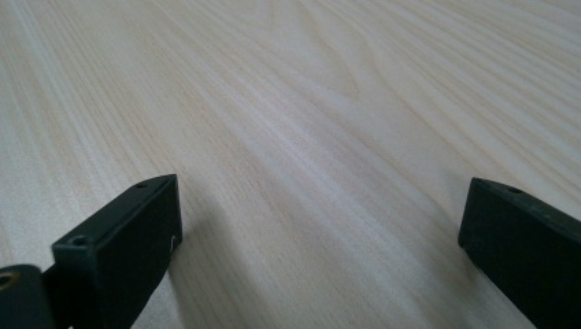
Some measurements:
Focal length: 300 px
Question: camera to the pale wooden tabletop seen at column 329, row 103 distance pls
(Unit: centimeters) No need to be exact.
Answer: 12 centimeters

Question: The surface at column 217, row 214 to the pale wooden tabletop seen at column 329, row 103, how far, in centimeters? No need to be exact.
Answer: 6 centimeters

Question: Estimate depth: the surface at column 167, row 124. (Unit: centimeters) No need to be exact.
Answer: 12 centimeters

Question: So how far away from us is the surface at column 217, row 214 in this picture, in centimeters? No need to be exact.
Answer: 10 centimeters

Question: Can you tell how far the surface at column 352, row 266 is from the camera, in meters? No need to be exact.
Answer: 0.09 meters

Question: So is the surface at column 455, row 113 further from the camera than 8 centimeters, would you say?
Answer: yes

